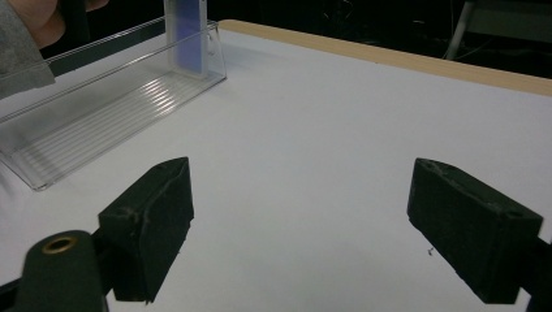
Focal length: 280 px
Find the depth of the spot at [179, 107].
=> 34.4 cm
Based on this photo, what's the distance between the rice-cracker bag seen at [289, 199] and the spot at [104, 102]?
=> no rice-cracker bag in view
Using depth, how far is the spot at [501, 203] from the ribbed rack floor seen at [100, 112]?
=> 39.5 cm
